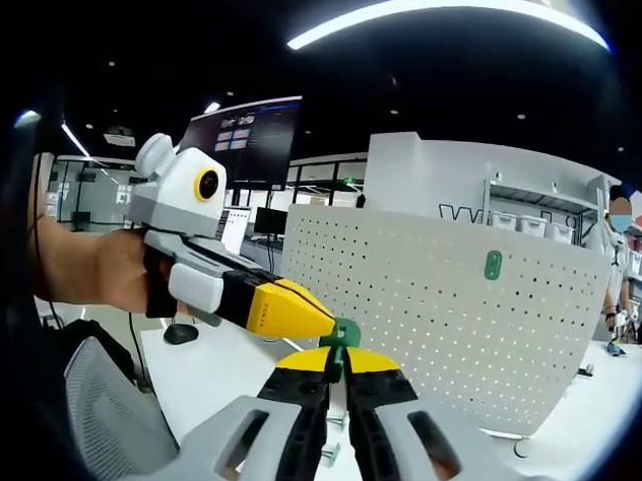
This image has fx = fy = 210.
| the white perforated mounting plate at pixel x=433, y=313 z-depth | 302 millimeters. |
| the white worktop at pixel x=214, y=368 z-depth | 363 millimeters. |
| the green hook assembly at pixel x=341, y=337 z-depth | 120 millimeters. |
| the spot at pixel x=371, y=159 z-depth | 2949 millimeters. |
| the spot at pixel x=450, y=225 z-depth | 293 millimeters. |
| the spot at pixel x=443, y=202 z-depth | 2437 millimeters. |
